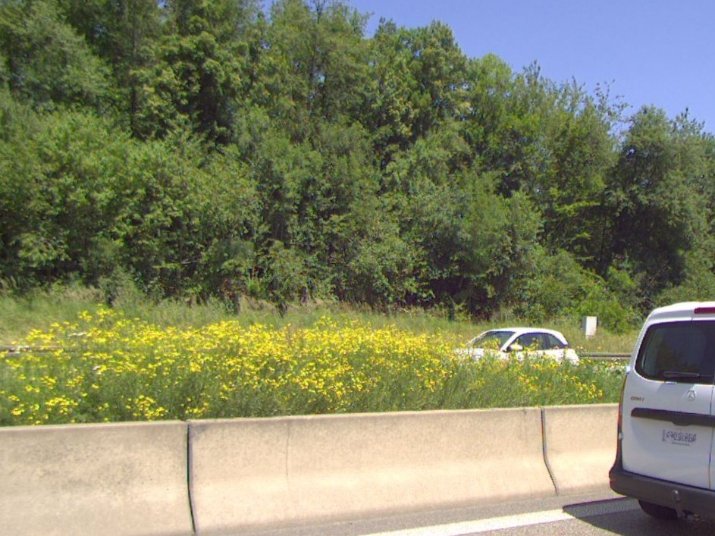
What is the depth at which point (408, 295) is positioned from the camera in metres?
41.5

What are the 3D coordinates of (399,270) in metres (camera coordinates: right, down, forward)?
(2.04, 0.13, 36.12)

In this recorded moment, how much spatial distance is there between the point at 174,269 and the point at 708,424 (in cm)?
3031

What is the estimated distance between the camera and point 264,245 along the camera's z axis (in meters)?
37.7

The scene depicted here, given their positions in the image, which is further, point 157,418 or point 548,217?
point 548,217

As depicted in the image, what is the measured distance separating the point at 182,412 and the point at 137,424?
2.79ft

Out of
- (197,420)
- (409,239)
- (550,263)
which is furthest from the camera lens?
(550,263)

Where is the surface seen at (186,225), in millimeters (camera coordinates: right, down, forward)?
(-7884, -1827, 35076)

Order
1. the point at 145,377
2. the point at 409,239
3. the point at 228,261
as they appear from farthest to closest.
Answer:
the point at 409,239 → the point at 228,261 → the point at 145,377

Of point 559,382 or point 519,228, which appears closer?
point 559,382

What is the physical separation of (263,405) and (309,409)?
396mm

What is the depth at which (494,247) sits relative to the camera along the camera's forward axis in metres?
42.6

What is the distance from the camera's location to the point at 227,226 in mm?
38642

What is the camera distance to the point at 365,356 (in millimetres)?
6899

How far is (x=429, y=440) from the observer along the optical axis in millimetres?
6600

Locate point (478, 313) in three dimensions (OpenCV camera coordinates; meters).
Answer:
(5.89, 2.16, 36.18)

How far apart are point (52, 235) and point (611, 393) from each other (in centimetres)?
2816

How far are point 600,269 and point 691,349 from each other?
49992 mm

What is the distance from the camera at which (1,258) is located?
29.4 metres

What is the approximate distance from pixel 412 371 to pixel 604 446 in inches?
97.6

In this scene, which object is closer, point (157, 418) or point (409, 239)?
point (157, 418)

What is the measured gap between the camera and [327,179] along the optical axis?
120 ft

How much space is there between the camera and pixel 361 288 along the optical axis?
37119 mm
